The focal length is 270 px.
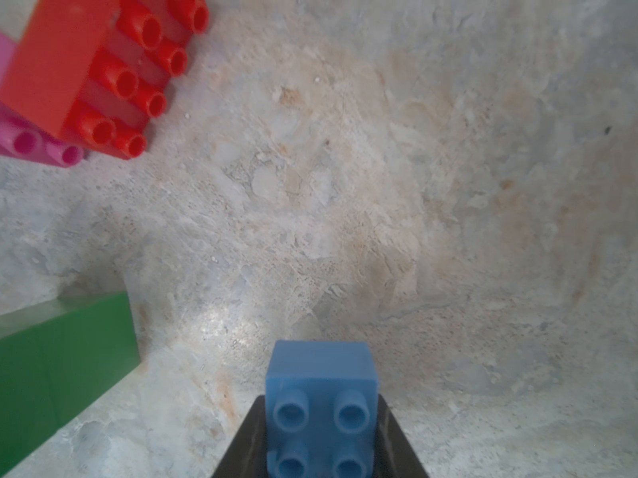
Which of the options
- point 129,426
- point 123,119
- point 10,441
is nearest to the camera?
point 10,441

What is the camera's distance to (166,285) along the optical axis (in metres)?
0.115

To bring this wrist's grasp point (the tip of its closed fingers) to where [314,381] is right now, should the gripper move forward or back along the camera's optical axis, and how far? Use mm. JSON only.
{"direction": "back", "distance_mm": 18}

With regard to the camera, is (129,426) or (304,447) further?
(129,426)

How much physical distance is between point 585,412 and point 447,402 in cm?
6.4

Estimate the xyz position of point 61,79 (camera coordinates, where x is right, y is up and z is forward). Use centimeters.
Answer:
(-7.5, 4.3, 8.0)

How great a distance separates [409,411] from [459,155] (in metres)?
0.106

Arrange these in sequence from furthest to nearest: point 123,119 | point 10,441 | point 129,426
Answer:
1. point 129,426
2. point 123,119
3. point 10,441

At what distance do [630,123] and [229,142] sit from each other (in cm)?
16.2

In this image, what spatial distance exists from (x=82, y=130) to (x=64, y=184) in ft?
0.139

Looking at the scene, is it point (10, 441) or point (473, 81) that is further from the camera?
point (473, 81)

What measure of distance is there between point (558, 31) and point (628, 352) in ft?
0.426

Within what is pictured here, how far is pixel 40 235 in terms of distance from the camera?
0.372 ft

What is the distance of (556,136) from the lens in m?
0.110

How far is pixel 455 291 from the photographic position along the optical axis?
11.5 centimetres

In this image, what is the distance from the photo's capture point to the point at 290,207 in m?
0.112

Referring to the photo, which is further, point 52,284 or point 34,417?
point 52,284

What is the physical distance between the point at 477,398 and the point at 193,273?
136 mm

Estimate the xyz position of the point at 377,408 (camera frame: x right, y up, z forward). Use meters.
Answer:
(0.018, -0.050, 0.082)

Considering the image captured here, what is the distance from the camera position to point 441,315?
11.5 cm

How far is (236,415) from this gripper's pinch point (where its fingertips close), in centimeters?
5.0

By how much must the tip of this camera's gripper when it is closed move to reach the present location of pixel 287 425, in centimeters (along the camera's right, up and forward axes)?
(-0.9, 0.6, -1.9)

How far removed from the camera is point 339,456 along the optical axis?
0.074 metres

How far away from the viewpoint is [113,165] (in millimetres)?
111

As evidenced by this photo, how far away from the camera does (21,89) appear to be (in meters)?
0.080

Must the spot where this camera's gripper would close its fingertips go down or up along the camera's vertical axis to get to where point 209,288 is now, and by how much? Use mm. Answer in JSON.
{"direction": "up", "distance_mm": 35}

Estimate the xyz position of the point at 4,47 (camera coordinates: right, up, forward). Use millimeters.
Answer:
(-90, 51, 79)
